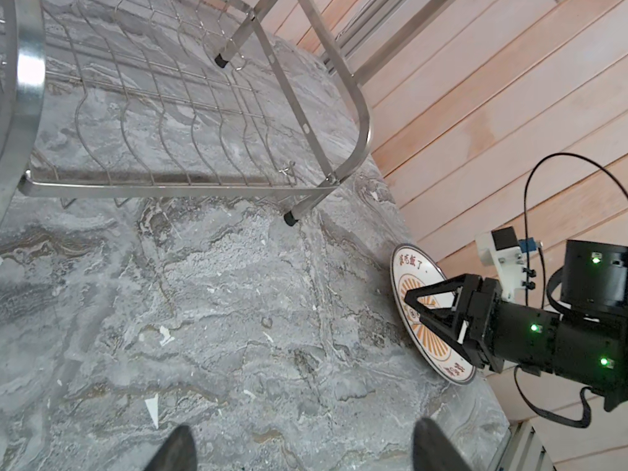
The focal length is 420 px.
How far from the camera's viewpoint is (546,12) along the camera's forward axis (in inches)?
25.39

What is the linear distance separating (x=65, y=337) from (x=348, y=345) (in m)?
0.280

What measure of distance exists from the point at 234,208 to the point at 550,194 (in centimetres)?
51.6

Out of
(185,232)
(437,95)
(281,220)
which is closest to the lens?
(185,232)

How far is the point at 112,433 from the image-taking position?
10.21 inches

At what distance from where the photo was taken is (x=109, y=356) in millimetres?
277

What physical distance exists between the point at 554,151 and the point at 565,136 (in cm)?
2.6

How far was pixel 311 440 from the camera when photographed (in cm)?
36.6

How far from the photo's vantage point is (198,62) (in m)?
0.499

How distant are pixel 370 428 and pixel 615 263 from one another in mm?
266

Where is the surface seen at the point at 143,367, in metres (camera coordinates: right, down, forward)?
(-0.117, 0.084, 0.290)

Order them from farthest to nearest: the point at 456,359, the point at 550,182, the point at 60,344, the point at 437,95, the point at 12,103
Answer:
the point at 437,95 > the point at 550,182 > the point at 456,359 > the point at 60,344 > the point at 12,103

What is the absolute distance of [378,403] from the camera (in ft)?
1.478

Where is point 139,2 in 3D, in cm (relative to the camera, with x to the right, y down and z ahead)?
(-20.6, -25.7, 46.7)

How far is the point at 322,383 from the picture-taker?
0.405 m

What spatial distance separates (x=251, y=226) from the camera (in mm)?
434

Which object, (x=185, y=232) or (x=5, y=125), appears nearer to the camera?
(x=5, y=125)

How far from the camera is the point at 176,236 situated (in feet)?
1.173

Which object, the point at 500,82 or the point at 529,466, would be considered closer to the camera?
the point at 529,466

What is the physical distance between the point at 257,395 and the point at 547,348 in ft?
0.911

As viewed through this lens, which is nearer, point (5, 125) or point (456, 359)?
point (5, 125)

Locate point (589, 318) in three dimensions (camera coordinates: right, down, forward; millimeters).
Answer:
(257, 71, 400)

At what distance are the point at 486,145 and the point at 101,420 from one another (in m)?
0.666
